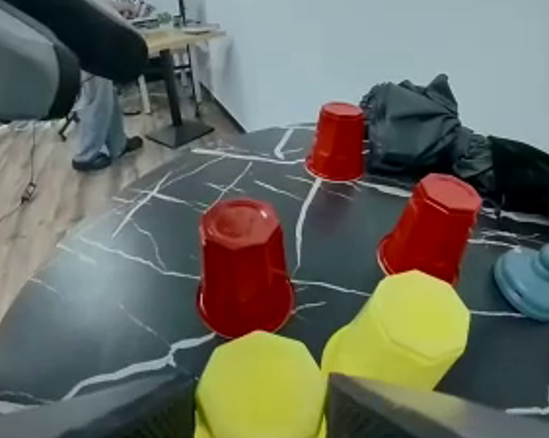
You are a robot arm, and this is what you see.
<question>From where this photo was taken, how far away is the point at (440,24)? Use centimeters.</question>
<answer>53.4 centimeters</answer>
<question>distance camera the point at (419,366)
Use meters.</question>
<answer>0.112 meters</answer>
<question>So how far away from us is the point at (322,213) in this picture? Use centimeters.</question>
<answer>30.1 centimeters</answer>
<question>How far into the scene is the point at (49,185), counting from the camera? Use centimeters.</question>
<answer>168.9 centimeters</answer>
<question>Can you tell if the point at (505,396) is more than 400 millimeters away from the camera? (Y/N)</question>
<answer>N</answer>
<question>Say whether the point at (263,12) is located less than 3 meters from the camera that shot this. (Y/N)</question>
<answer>Y</answer>
